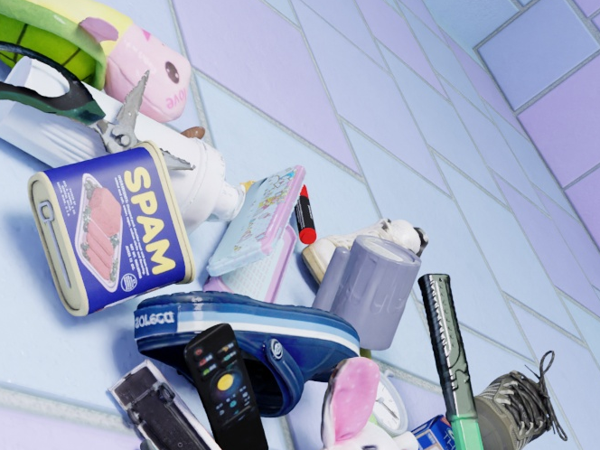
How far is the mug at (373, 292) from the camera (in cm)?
90.4
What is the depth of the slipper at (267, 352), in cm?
69.1
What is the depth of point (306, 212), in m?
1.01
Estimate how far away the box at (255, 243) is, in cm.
85.7
